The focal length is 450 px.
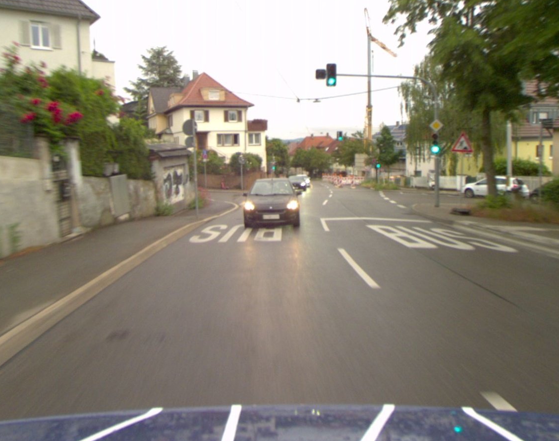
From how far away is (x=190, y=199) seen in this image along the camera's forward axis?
22.1 m

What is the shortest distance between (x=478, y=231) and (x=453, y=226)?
1573 mm

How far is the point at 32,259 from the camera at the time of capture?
8408 mm

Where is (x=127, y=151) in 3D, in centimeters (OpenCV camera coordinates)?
(-517, -233, 1457)

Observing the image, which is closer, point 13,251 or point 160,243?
point 13,251

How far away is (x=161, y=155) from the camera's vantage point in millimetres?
17391

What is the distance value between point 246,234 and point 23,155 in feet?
20.0

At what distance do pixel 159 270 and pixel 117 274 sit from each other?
1.12 metres

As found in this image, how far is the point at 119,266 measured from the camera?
25.4 ft

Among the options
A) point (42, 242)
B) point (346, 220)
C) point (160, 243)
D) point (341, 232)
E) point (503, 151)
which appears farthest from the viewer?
point (503, 151)

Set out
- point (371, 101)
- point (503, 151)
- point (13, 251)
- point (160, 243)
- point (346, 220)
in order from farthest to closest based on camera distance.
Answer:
point (371, 101), point (503, 151), point (346, 220), point (160, 243), point (13, 251)

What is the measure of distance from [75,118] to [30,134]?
1.73 metres

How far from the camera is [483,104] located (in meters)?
15.3

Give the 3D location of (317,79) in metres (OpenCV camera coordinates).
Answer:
(1.54, -6.15, 19.42)

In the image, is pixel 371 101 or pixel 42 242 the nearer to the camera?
pixel 42 242

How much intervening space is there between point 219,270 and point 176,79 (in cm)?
6164

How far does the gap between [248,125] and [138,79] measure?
2445 centimetres

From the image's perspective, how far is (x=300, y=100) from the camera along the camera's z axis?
28.2 meters

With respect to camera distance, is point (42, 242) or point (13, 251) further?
point (42, 242)

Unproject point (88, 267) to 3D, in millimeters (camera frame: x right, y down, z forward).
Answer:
(-3389, 812, 7742)

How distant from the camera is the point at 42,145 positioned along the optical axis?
9.13m

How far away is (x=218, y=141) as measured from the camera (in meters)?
52.0

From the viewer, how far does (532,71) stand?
14.3 m
